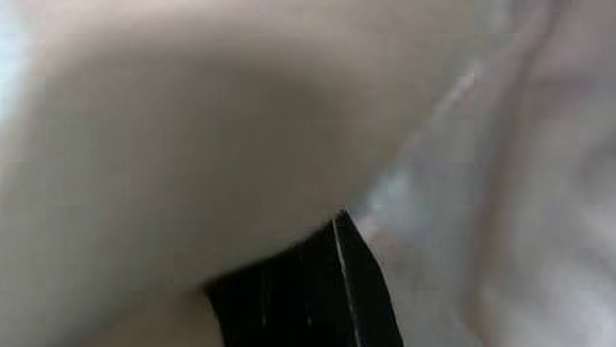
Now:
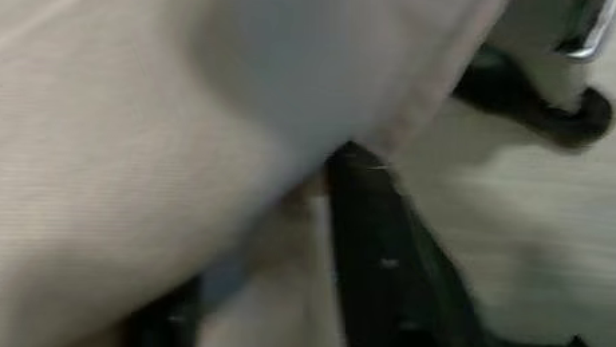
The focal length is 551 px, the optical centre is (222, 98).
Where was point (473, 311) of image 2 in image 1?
on the gripper
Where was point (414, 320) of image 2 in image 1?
on the gripper
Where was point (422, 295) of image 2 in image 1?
on the gripper
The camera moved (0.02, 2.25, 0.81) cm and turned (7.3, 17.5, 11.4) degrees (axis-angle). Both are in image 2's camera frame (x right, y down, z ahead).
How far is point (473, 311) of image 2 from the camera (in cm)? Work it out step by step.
Match in image 1: it moves with the camera, so can't triangulate
Depth ≈ 7.1 cm
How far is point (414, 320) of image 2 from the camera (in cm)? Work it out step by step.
Match in image 1: it moves with the camera, so can't triangulate
Depth ≈ 6.8 cm
